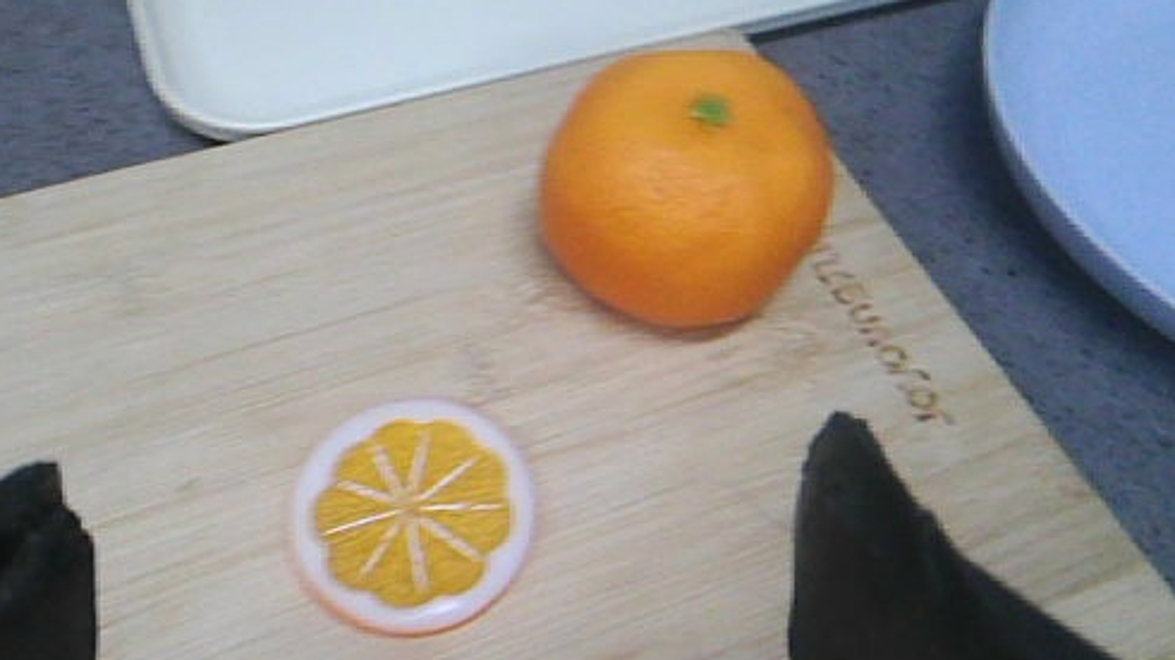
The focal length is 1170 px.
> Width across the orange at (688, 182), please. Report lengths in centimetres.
7.2 cm
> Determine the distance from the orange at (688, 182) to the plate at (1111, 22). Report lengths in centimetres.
22.0 cm
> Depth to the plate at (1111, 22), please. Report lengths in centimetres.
40.4 cm
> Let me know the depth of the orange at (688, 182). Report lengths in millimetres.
279 mm
